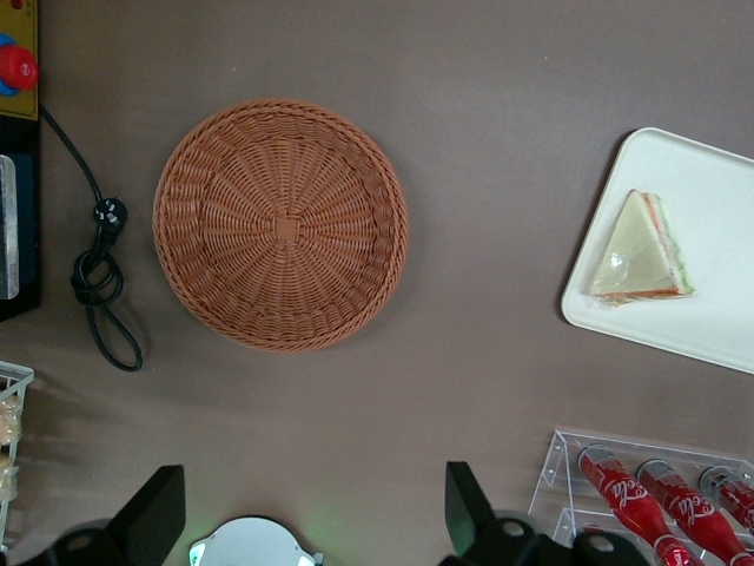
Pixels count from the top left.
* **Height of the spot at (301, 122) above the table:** 26 millimetres
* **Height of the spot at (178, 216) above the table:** 33 millimetres
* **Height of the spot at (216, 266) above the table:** 15 millimetres
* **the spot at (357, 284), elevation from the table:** 21 millimetres
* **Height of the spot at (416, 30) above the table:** 0 millimetres
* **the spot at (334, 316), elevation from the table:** 33 millimetres
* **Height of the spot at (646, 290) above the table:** 24 millimetres
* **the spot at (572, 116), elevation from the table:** 0 millimetres
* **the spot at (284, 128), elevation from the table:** 20 millimetres
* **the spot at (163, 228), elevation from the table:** 47 millimetres
